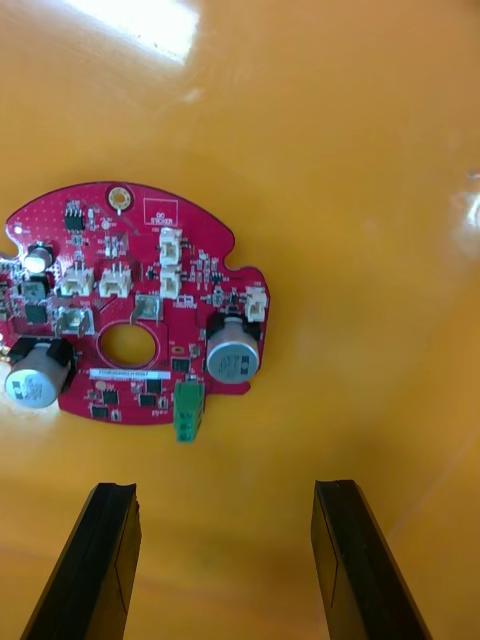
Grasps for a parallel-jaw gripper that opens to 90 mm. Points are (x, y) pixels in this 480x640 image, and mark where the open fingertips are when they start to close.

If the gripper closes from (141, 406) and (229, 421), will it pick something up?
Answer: Yes

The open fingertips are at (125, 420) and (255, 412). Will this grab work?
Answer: Yes

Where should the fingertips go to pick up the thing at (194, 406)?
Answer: [[144, 406], [232, 407]]

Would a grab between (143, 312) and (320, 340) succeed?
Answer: Yes

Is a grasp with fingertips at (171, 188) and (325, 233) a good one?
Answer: No

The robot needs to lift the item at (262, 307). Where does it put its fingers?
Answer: [[171, 328], [298, 327]]

